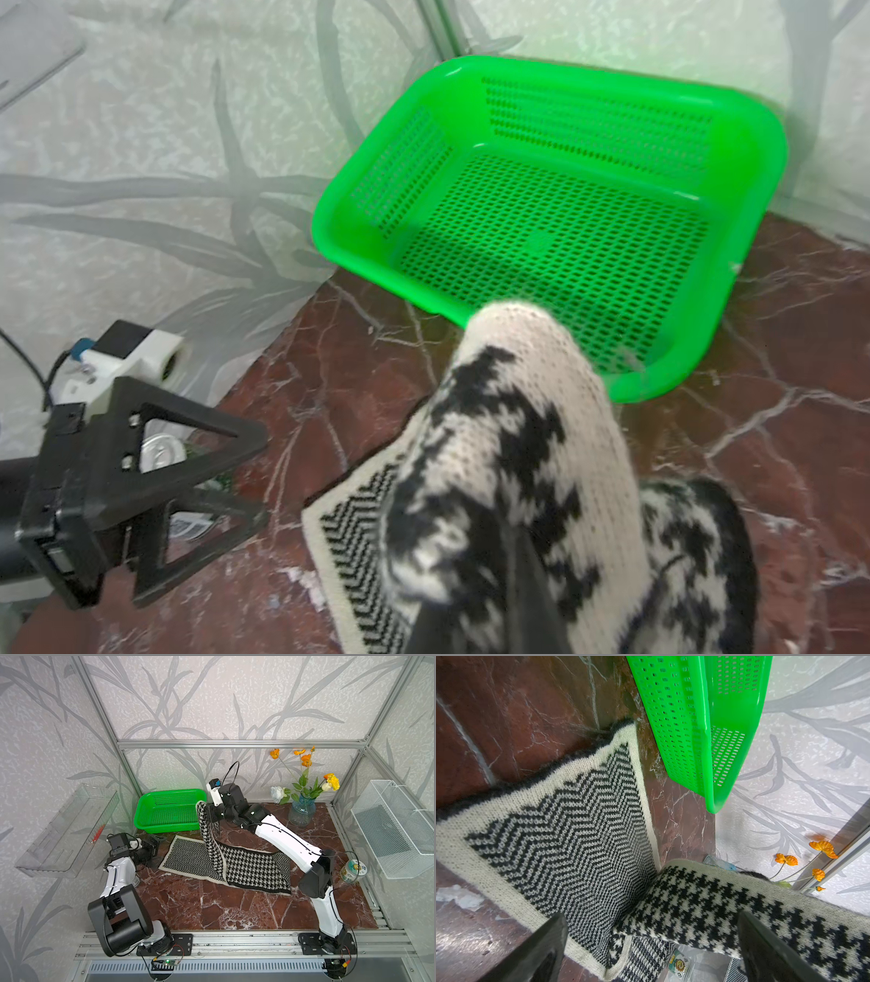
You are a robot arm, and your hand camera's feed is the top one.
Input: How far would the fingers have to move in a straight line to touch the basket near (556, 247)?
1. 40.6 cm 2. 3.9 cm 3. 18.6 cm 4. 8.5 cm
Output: 1
